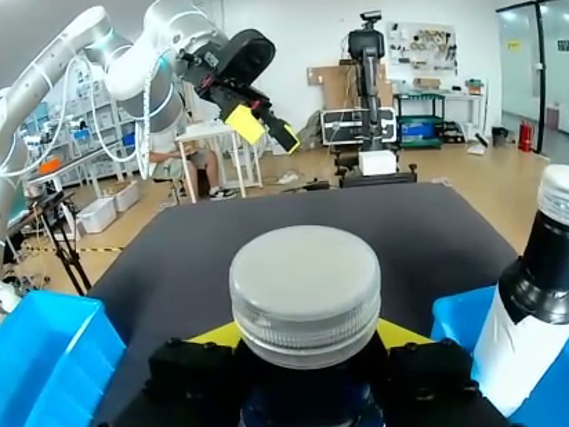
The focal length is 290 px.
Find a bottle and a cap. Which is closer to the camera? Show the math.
Bottle: at (535, 314), depth ≈ 11.9 cm
Cap: at (304, 282), depth ≈ 7.3 cm
Depths: 7.3 < 11.9
Closer: cap
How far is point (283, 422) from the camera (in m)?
0.080
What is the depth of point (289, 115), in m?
4.072
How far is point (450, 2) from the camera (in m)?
3.255
